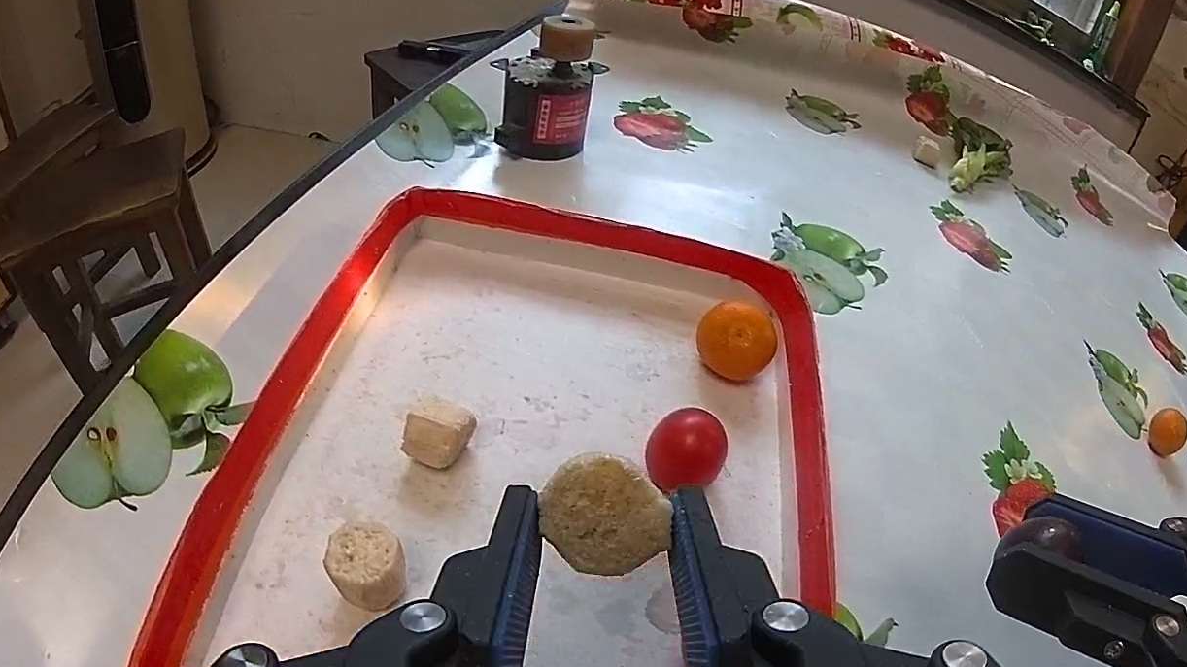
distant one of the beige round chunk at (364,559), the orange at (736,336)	The orange.
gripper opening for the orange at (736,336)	3.6cm.
